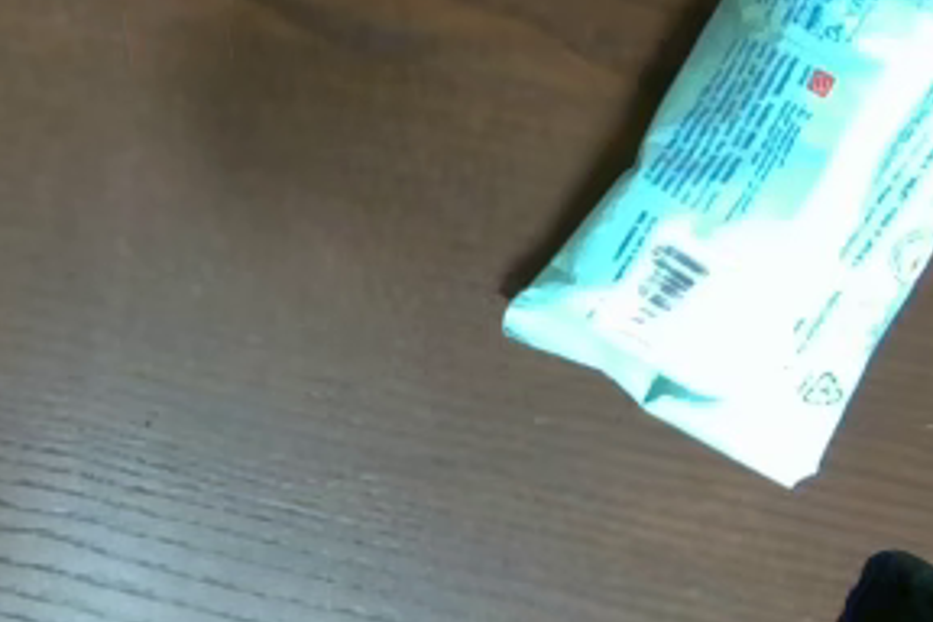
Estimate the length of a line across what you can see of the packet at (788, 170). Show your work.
Actual size ≈ 6.9 cm
Edge pixels: (669, 95), (927, 257)
Apparent size = sqrt((927 - 669)^2 + (257 - 95)^2) = 305 px
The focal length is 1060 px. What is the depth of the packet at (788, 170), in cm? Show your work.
Depth = focal length * actual size / apparent size = 1060 * 6.9 / 305 = 24.0 cm
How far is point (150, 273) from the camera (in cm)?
26.1
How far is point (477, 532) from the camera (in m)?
0.26
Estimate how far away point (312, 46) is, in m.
0.26
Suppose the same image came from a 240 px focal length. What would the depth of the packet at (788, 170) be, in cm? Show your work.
Depth = focal length * actual size / apparent size = 240 * 6.9 / 305 = 5.4 cm
